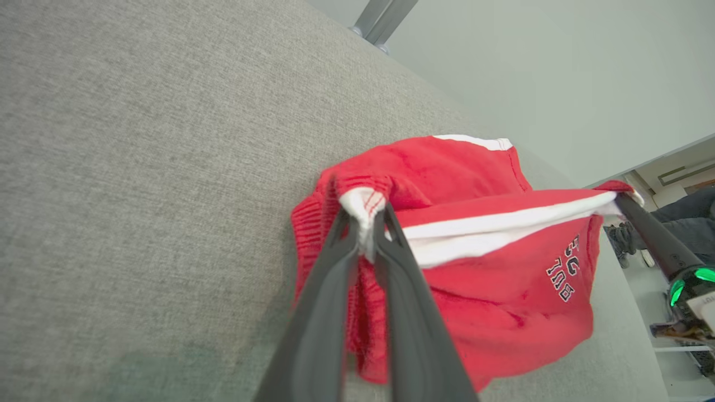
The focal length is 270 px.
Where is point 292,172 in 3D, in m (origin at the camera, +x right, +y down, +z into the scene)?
(-0.038, -0.009, 0.153)

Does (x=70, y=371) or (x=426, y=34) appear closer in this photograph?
(x=70, y=371)

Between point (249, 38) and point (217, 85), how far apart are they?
5.4cm

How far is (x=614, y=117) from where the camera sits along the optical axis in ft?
2.443

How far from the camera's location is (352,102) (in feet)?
0.695

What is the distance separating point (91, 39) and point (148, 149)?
6.6 cm

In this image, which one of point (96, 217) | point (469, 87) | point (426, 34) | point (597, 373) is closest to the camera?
point (96, 217)

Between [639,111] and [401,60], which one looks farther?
[639,111]

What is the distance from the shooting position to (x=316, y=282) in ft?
0.216

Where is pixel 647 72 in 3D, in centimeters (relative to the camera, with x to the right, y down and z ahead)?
(68.4, -27.8, 62.1)

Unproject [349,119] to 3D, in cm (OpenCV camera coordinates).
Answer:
(-0.7, -5.2, 20.1)

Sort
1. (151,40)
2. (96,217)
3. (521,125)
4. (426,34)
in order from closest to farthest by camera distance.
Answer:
(96,217), (151,40), (426,34), (521,125)

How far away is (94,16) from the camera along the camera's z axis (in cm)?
12.9

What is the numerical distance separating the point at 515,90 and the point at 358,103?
0.632 meters

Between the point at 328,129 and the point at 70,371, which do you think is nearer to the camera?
the point at 70,371

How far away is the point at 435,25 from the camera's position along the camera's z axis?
554 mm

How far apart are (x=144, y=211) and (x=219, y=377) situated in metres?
0.071

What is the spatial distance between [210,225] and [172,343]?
47mm

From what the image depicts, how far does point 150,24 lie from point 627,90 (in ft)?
3.162

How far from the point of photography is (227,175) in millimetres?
132

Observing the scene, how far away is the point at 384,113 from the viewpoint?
229mm

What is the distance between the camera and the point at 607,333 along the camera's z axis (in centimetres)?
30.5

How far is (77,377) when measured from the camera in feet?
0.257
